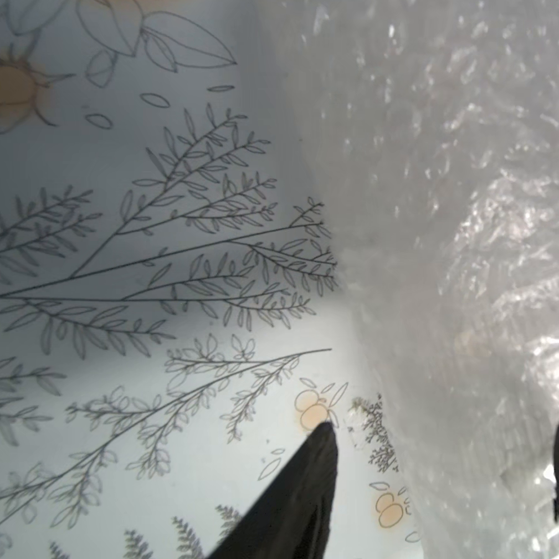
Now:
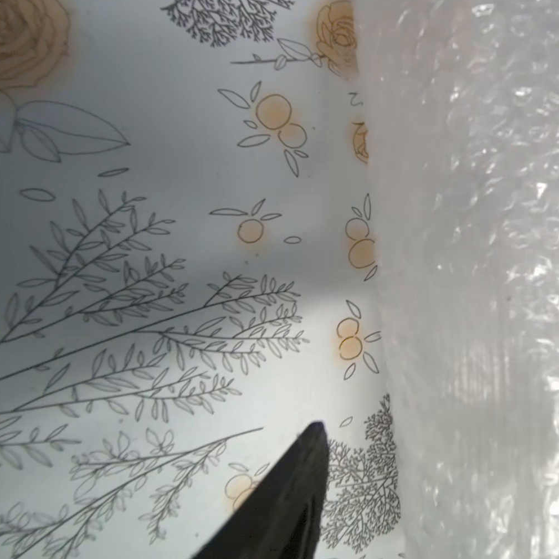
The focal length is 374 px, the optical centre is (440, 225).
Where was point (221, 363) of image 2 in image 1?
[300, 282]
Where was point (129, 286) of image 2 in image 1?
[227, 197]
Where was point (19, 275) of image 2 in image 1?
[135, 173]
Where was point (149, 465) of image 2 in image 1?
[232, 369]
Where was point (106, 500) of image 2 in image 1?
[193, 396]
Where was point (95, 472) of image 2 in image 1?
[185, 368]
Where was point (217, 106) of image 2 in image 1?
[313, 38]
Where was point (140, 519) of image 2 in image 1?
[221, 419]
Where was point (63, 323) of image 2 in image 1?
[169, 224]
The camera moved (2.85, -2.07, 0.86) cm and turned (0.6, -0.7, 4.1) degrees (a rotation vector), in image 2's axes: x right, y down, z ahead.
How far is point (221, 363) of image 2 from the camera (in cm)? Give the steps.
Same point in image 1: (300, 282)
Lens distortion: small, but non-square pixels can throw off triangulation
Depth by eye ~ 13.3 cm
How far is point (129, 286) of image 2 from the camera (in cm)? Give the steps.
Same point in image 1: (227, 197)
Lens distortion: small
With the camera's turn undone = (227, 197) rotated by (-0.6, 0.7, -4.1) degrees = (232, 216)
Disparity in x = 232 - 129 = 103 px
Pixels from centre = 232 - 440 = -208 px
Depth = (focal length * move right - pixels from centre * move ahead) / disparity = (374 * 2.85 - (-208) * 0.86) / 103 = (1065.9 - (-178.88)) / 103 = 1244.78 / 103 = 12.1 cm
